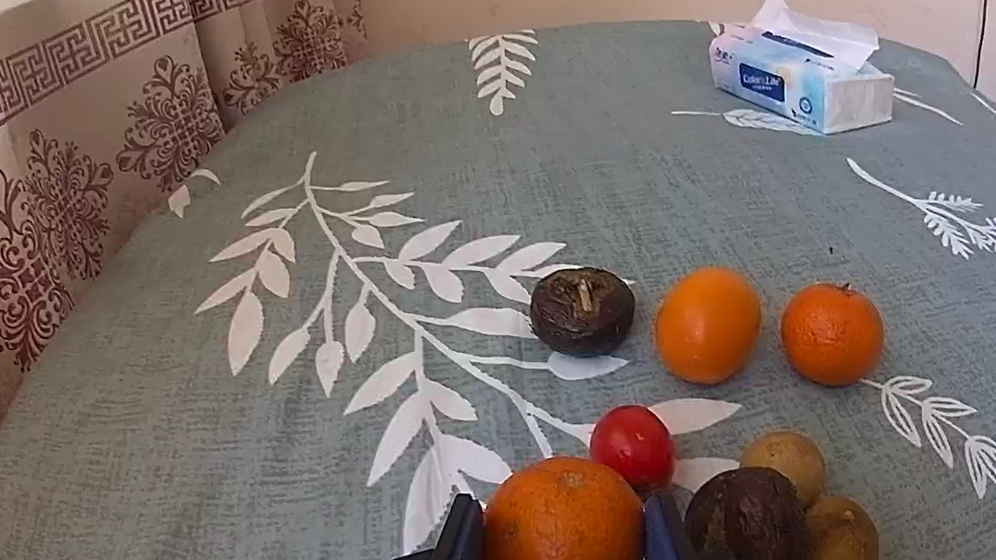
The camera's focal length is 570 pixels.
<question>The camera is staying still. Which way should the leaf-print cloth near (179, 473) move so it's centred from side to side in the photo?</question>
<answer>Right.</answer>
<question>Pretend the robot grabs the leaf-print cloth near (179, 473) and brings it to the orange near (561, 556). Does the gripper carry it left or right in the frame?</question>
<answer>Right.</answer>
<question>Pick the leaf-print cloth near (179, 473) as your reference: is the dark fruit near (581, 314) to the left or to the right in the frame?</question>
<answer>Right.</answer>
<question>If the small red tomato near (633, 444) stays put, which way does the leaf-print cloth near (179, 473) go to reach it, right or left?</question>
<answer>Right.</answer>
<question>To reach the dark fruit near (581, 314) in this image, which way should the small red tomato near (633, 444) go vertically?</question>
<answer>Up.</answer>
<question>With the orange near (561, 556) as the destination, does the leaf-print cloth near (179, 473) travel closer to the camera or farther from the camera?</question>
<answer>Closer.</answer>
